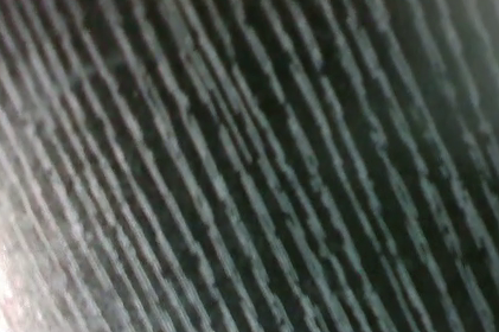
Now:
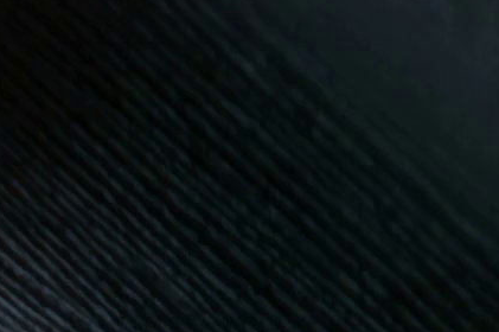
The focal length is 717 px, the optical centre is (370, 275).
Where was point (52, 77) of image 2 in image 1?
[185, 27]
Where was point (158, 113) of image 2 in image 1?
[337, 156]
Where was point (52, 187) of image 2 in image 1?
[119, 215]
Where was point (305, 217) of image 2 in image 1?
out of view
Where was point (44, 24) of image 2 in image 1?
out of view
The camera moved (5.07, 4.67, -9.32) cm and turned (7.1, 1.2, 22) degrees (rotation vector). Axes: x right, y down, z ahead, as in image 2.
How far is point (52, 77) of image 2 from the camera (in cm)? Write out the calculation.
In image 1: (185, 27)
Lens distortion: small
Without the rotation = (185, 27) rotated by (-7.1, -1.2, -22) degrees = (113, 207)
Shift in y = 207 - 77 = 130 px
Pixels from centre = 207 - 275 = -68 px
Depth = (focal length · move down - pixels from centre · move ahead) / shift = (717 · 4.67 - (-68) · (-9.32)) / 130 = (3348.39 - 633.76) / 130 = 2714.63 / 130 = 20.9 cm
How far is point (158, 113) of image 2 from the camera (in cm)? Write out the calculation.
In image 1: (337, 156)
Lens distortion: small
Without the rotation = (337, 156) rotated by (-7.1, -1.2, -22) degrees = (298, 267)
Shift in y = 267 - 113 = 154 px
Pixels from centre = 267 - 275 = -8 px
Depth = (focal length · move down - pixels from centre · move ahead) / shift = (717 · 4.67 - (-8) · (-9.32)) / 154 = (3348.39 - 74.56) / 154 = 3273.83 / 154 = 21.3 cm
